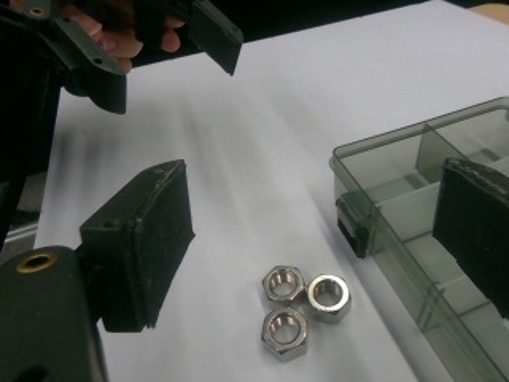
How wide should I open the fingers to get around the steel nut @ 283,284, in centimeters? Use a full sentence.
The real width of the steel nut @ 283,284 is roughly 2.1cm.

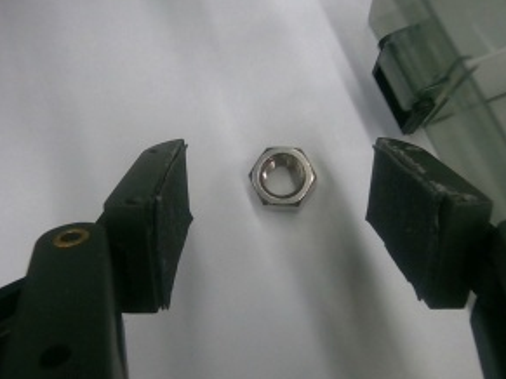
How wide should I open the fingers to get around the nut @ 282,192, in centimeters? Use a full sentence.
The real width of the nut @ 282,192 is roughly 2.2cm.

